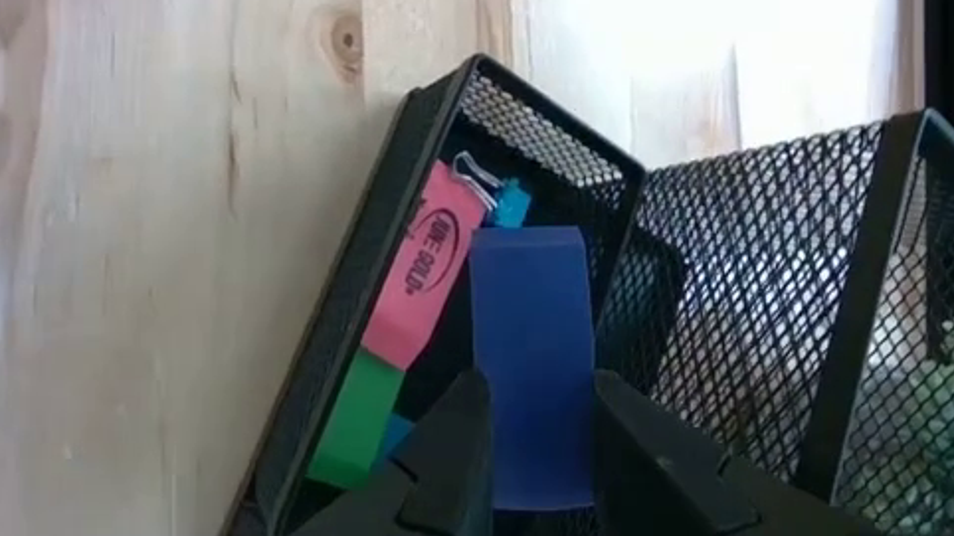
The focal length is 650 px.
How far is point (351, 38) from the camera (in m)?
0.157
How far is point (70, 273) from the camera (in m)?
0.129
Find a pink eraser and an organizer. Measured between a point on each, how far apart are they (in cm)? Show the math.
Pink eraser: at (448, 214), depth ~ 16.2 cm
Organizer: at (822, 266), depth ~ 10.8 cm
Gap across the image ~ 6.8 cm
Depth gap = 16.2 - 10.8 = 5.4 cm
Total distance = sqrt(gap across the image**2 + depth gap**2) = sqrt(6.8**2 + 5.4**2) = 8.7 cm
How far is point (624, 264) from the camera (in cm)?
15.4
